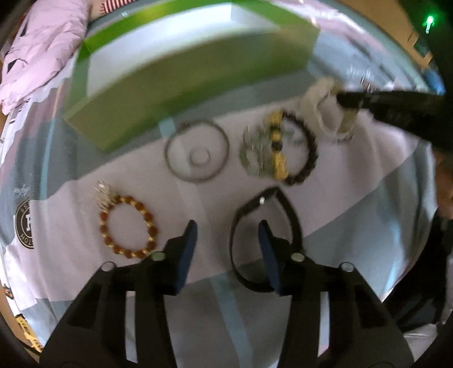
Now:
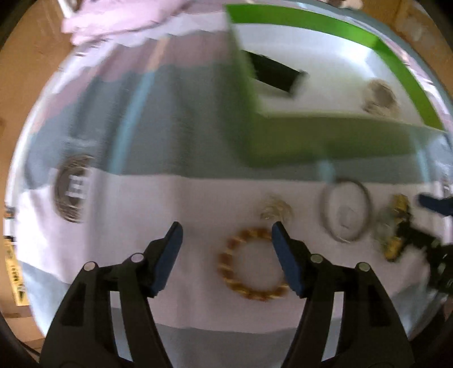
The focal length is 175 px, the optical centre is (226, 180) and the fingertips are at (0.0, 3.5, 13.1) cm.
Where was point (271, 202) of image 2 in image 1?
[124, 173]
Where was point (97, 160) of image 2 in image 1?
[33, 194]
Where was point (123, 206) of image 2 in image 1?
[52, 219]
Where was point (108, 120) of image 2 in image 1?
[34, 165]
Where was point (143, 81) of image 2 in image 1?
[50, 126]
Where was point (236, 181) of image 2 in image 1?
[100, 168]
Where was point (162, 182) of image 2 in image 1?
[65, 190]
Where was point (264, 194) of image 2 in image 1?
[119, 169]
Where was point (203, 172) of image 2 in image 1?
[83, 171]
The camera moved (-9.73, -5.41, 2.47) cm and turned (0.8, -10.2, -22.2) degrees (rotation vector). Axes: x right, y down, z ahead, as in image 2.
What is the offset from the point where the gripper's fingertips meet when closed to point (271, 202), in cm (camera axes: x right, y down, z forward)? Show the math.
In image 1: (124, 173)
Lens distortion: too large to triangulate
Estimated depth ~ 13.6 cm
Right of the camera = (x - centre x) * depth / focal length = (271 - 226) * 13.6 / 175 = 3.5 cm
Down from the camera = (y - centre y) * depth / focal length = (202 - 180) * 13.6 / 175 = 1.7 cm
From the fingertips = (right, down, depth) - fingertips = (3.5, 1.7, 13.6) - (0.0, 3.5, 13.1) = (3.5, -1.8, 0.5) cm
Between the fingers? maybe
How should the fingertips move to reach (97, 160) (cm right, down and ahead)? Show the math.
In image 1: (33, 194)
Lens distortion: too large to triangulate
Estimated depth ~ 14.0 cm
Right of the camera ~ -13.0 cm
Down from the camera ~ -2.0 cm
From the fingertips = (right, down, depth) - fingertips = (-13.0, -2.0, 14.0) - (0.0, 3.5, 13.1) = (-13.0, -5.5, 0.9) cm
Between the fingers? no
